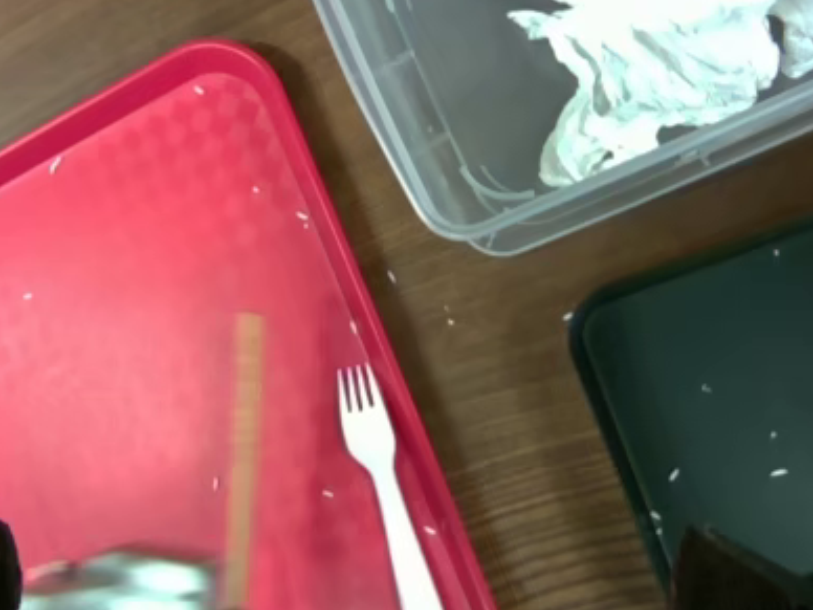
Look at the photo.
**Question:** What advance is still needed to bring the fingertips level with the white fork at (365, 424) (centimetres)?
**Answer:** 22.4 cm

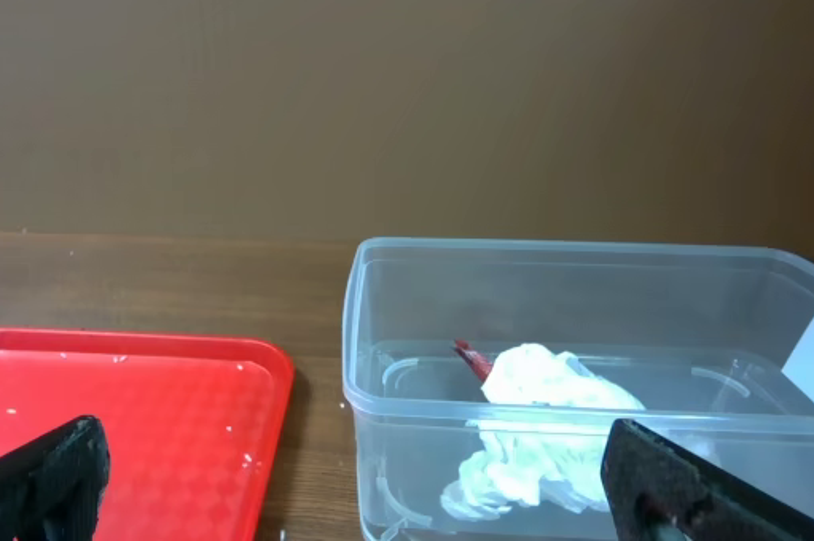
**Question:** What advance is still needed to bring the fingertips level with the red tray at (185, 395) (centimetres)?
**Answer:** 23.1 cm

